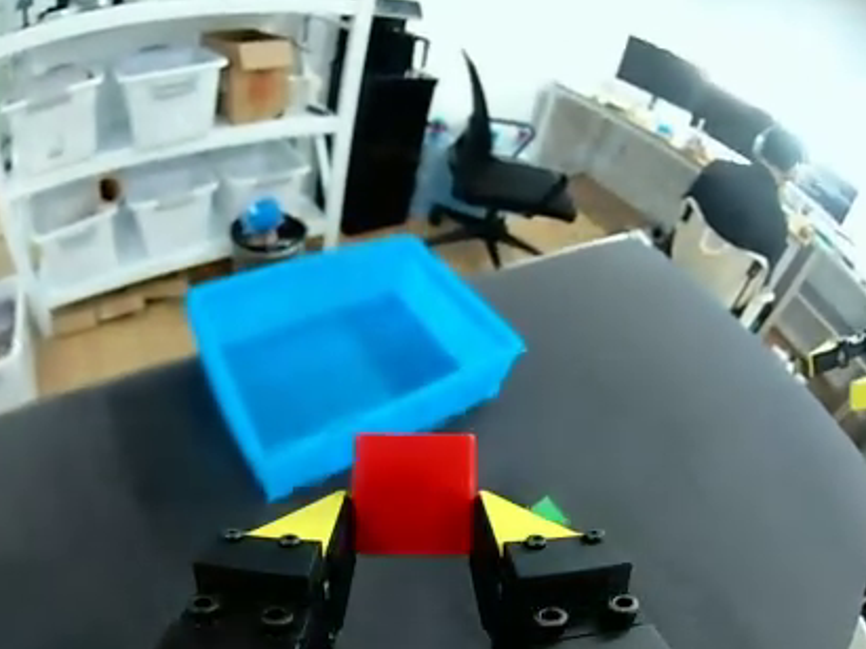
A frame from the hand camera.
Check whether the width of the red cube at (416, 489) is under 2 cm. no
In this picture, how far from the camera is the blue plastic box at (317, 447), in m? 0.265
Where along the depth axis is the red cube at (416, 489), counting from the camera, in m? 0.113
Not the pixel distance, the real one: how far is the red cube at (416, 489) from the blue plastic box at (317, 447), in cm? 16.7
